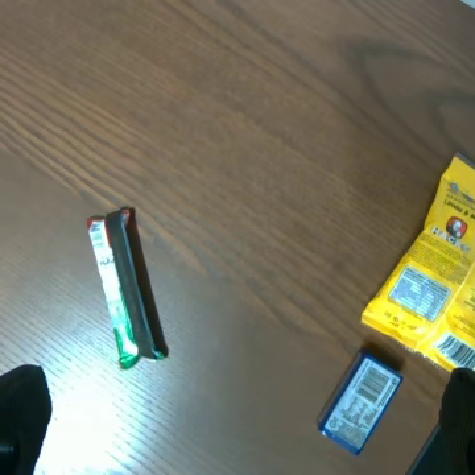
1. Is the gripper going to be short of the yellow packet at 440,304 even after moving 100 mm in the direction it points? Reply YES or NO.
YES.
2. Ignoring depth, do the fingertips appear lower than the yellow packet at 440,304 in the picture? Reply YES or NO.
YES.
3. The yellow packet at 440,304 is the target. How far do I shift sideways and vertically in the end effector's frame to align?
167 mm to the right, 136 mm down.
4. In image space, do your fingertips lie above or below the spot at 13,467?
Above.
